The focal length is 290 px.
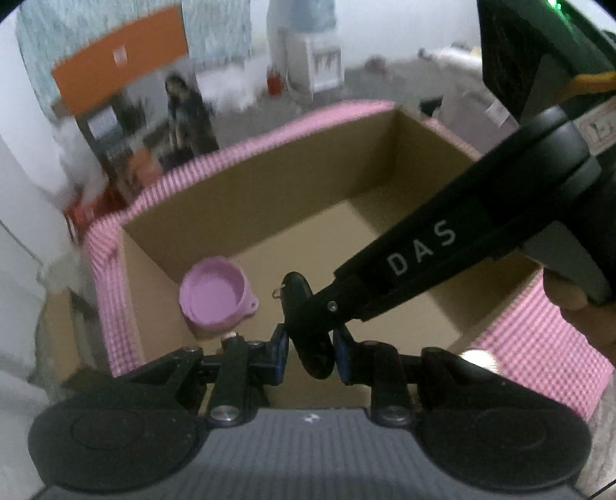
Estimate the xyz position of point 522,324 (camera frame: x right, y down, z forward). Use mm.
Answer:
(225, 68, 238)

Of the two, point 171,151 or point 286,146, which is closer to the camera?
point 286,146

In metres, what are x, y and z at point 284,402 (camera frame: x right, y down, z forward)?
(-0.023, 0.119, 0.219)

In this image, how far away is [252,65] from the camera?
1.359 meters

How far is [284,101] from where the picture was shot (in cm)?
140.0

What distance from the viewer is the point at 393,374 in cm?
7.9

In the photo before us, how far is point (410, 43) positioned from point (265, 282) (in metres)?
2.303

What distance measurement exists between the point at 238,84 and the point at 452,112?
4.198 feet

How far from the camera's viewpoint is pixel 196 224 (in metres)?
0.240

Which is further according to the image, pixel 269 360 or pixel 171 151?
pixel 171 151

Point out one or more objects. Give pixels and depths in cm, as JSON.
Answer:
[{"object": "lilac plastic cup", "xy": [216, 296], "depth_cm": 26.2}, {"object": "brown cardboard box", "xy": [270, 185], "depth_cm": 25.5}]

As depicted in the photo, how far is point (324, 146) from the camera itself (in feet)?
0.837

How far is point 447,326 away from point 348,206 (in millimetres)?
174

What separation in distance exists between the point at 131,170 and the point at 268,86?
970 mm

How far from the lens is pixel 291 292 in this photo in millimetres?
135

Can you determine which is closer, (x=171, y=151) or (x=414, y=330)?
(x=414, y=330)

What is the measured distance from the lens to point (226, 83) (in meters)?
1.363

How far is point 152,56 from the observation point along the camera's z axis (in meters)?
0.614
